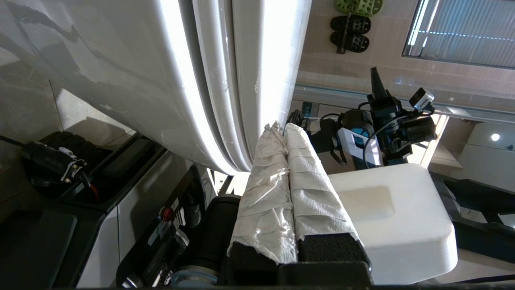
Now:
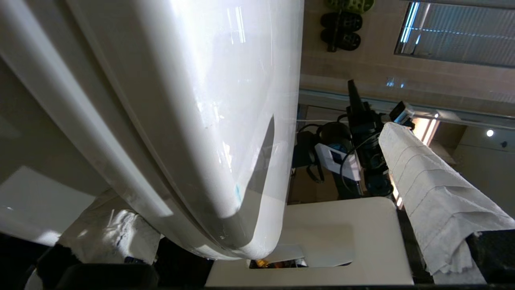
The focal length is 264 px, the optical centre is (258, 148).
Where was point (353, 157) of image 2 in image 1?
[374, 141]
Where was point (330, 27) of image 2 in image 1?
[339, 30]
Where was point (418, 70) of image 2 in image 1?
[426, 71]
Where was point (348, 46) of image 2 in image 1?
[357, 48]
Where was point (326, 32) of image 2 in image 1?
[336, 35]
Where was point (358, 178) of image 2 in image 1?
[378, 162]
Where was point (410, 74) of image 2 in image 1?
[417, 76]
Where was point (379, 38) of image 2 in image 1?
[387, 40]
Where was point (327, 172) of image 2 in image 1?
[349, 157]
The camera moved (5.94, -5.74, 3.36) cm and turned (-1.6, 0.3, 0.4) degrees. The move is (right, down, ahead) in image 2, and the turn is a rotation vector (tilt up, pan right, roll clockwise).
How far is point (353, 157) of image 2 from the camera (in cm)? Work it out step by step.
Same point in image 1: (374, 141)
Lens distortion: small
Without the rotation = (374, 141) rotated by (1.6, -0.3, -0.4) degrees = (372, 133)
Shift in y = 133 - 157 = -24 px
Pixels from centre = 133 - 148 = -15 px
Depth = (focal length × move down - pixels from centre × move ahead) / shift = (264 × (-5.74) - (-15) × 3.36) / (-24) = (-1515.36 - (-50.4)) / (-24) = -1464.96 / (-24) = 61.0 cm
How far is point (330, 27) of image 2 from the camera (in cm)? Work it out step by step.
Same point in image 1: (339, 30)
Lens distortion: small
Without the rotation = (339, 30) rotated by (1.6, -0.3, -0.4) degrees = (338, 21)
Shift in x = 338 - 330 = 8 px, too small to triangulate
Depth ≈ 160.1 cm
